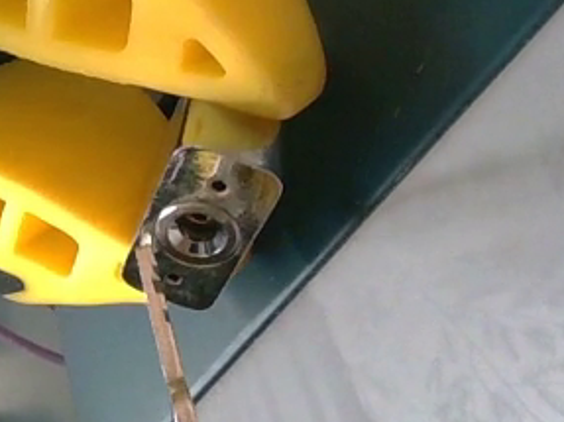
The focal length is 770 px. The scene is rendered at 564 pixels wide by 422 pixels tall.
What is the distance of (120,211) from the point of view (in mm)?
117

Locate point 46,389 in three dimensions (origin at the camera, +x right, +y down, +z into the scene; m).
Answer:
(-0.195, 0.148, 0.619)

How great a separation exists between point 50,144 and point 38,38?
27mm

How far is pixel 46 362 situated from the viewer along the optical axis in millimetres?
628

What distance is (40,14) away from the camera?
9.6 cm

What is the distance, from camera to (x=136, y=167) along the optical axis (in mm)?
125

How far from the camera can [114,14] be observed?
9.9 cm

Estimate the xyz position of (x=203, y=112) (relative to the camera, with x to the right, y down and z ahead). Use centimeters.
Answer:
(-1.0, -1.3, 10.0)

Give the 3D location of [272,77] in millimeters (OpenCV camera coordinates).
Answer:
(-1, -17, 98)

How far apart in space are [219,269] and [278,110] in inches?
0.92

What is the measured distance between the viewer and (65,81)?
0.13 m

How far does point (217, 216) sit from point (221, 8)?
26mm

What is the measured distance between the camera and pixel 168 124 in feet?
0.43

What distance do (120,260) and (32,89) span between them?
0.04m

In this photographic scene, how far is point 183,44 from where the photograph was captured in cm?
9.6

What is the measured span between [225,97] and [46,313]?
582mm

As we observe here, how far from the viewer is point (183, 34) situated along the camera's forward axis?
9.5 centimetres
